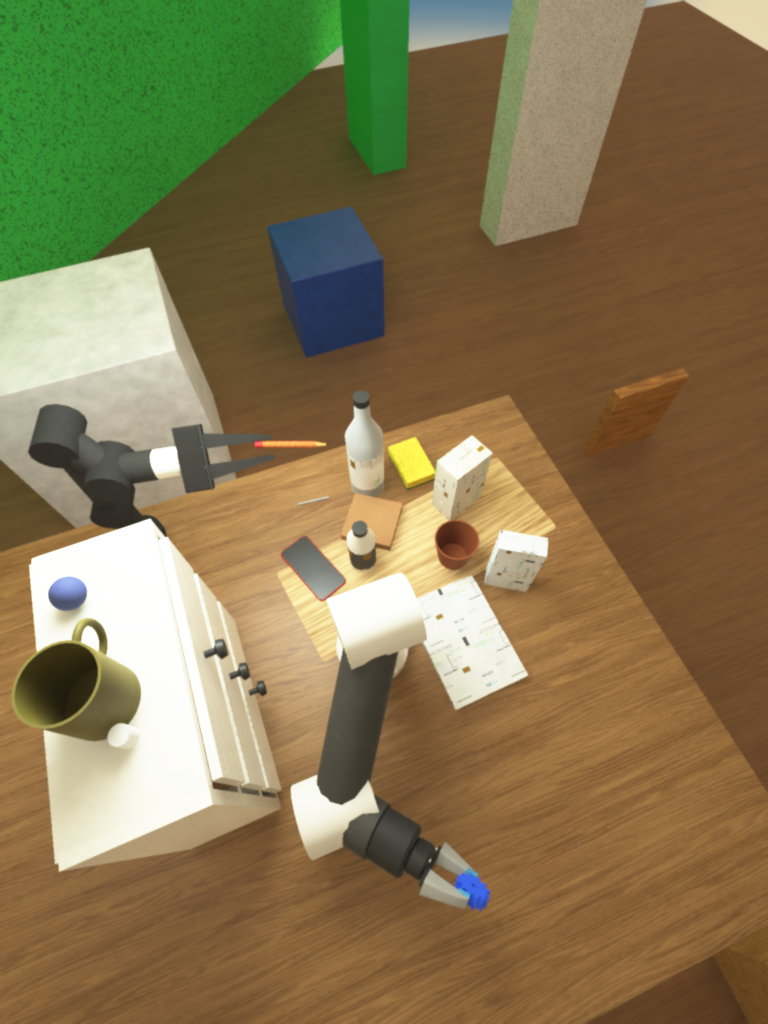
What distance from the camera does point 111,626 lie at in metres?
0.663

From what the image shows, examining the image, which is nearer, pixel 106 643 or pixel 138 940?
pixel 106 643

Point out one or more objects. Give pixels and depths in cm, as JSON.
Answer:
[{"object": "box", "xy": [460, 477], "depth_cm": 103.9}, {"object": "ball", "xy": [67, 593], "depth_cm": 64.4}]

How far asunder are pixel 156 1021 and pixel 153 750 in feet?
1.719

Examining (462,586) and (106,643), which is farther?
(462,586)

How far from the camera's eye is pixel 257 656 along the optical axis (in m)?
1.045

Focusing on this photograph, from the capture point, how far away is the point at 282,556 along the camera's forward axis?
1140 mm

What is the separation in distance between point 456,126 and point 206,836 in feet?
14.339

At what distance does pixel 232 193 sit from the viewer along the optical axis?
335.6 centimetres

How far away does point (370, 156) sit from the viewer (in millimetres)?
3377

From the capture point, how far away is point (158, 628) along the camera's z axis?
0.661m

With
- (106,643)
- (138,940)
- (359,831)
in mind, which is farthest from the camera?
(138,940)

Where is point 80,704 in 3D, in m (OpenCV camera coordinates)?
(-0.348, 0.221, 0.614)

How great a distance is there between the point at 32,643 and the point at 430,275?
103.26 inches

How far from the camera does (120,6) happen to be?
2.672 metres

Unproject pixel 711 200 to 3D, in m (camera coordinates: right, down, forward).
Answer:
(1.989, -1.891, 3.250)

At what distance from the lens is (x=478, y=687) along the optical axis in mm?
997

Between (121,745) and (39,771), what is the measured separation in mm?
544
